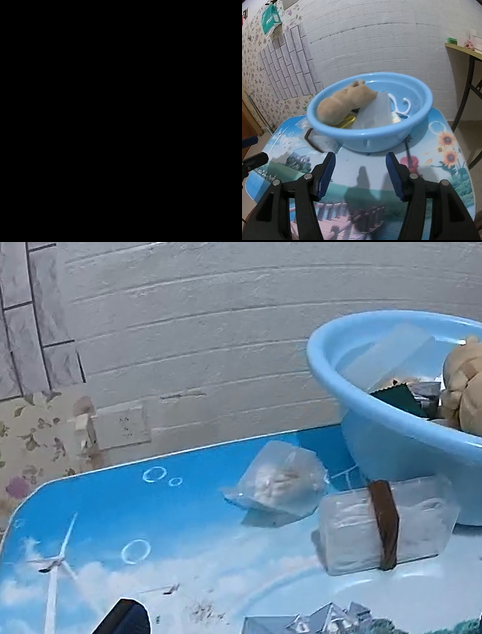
> What's the camera-distance offset of the desk located at (195, 573) beyond the light blue basin located at (464, 439)? (in centimetres) Just the number.
6.9
> How far off is pixel (364, 397) from whoever took this picture? (in centimetres) Just the number.
20.8
> which is nearer, pixel (475, 545) or pixel (422, 613)
pixel (422, 613)
> Could you figure out which of pixel (161, 497) and pixel (115, 287) is farther away?
pixel (115, 287)
> depth of pixel (14, 250)
(in centimetres) Just the number.
57.1
> How distant is the desk located at (195, 573) from the light blue basin located at (464, 439)? (in centimetres) Just the number.
17.8
